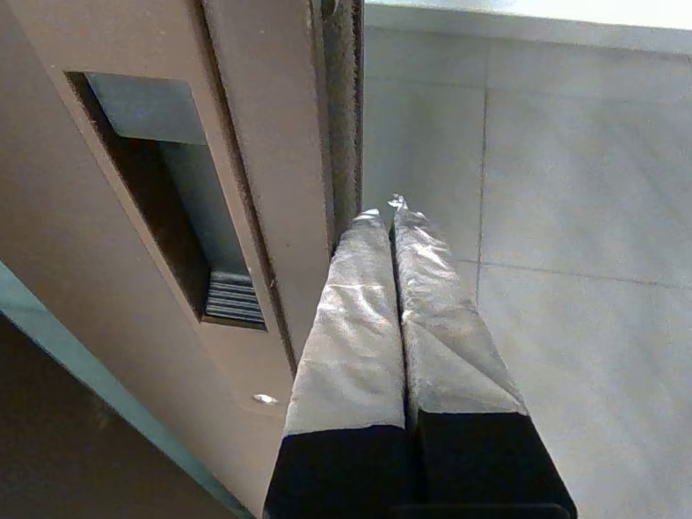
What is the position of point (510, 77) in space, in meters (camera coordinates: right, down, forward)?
(0.437, -0.484, 1.526)

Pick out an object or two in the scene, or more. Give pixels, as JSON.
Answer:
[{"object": "small screw", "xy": [265, 399]}]

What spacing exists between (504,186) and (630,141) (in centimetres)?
35.5

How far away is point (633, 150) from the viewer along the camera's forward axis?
1.402 meters

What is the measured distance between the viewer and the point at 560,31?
1588mm

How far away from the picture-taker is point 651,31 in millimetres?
1566

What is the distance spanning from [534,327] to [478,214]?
0.293 m

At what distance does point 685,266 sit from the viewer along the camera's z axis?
4.080ft

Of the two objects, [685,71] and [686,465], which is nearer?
[686,465]

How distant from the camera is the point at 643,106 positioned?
1470 mm

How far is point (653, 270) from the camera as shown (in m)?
1.241

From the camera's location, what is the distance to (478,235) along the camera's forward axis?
4.246 feet

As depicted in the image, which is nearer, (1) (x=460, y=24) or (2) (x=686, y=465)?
(2) (x=686, y=465)

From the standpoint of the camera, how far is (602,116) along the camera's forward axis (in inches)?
57.35

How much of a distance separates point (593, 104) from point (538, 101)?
139mm

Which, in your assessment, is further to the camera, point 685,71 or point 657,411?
point 685,71

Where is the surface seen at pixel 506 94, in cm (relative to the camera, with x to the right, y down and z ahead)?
(42.0, -43.1, 149.8)

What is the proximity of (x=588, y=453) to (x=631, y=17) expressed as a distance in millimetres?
1176
